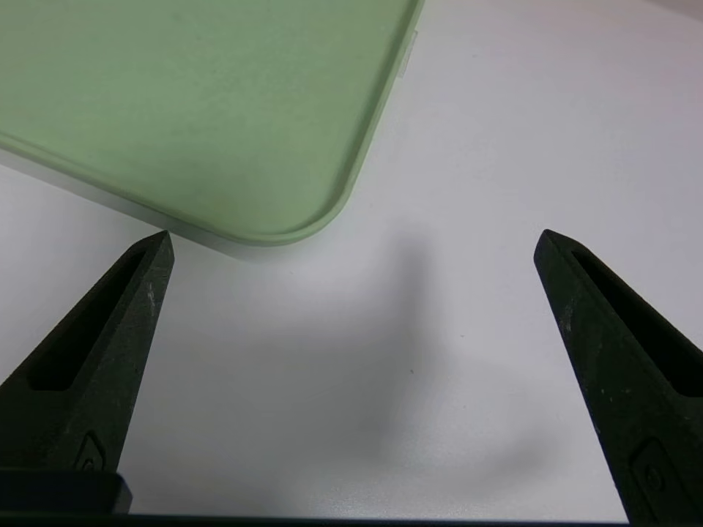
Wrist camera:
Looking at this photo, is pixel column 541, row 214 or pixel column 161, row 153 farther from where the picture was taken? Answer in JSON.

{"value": "pixel column 541, row 214"}

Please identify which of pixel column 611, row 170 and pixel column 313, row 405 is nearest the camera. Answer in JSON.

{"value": "pixel column 313, row 405"}

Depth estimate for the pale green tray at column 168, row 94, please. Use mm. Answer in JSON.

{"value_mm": 196}

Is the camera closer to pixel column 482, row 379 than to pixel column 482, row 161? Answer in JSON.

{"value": true}

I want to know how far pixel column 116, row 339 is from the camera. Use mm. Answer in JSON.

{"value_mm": 81}

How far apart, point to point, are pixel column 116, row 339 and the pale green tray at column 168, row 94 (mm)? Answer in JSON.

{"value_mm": 148}

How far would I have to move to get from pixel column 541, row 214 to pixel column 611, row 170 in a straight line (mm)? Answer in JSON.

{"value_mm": 48}

